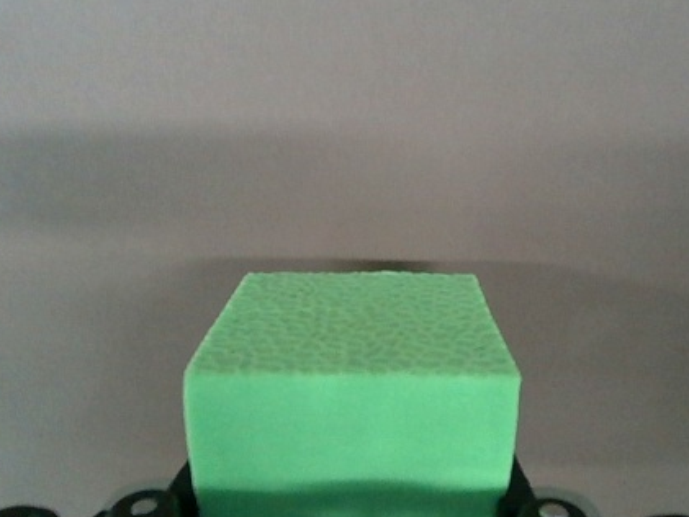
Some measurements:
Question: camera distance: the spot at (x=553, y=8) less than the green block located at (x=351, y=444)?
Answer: no

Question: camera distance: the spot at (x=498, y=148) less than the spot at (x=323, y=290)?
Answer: no

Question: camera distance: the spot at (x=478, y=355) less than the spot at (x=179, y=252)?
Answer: yes

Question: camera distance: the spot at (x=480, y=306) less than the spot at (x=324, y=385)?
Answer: no

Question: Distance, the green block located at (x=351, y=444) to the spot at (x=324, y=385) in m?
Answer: 0.013 meters

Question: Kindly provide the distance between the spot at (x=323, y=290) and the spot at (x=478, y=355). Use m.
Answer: 0.046 meters

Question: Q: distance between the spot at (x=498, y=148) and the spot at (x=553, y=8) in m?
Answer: 0.041 meters

